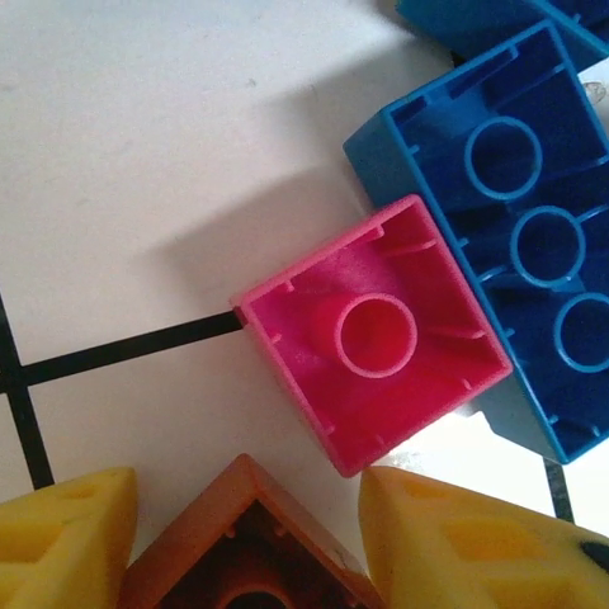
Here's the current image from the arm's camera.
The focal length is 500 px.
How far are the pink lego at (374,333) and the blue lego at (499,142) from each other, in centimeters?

Close to 3.7 centimeters.

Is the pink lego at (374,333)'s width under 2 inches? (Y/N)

Y

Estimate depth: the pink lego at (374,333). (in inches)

Close to 3.5 inches.

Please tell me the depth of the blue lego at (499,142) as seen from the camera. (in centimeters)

Estimated at 8.2 centimeters.

